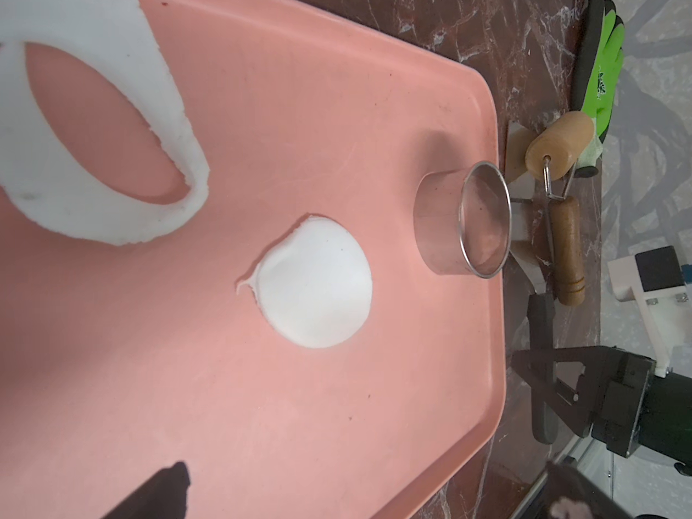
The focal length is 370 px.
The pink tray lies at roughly 4.7 inches from the camera.
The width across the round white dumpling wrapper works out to 2.4 inches.
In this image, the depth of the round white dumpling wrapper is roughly 7.2 inches.
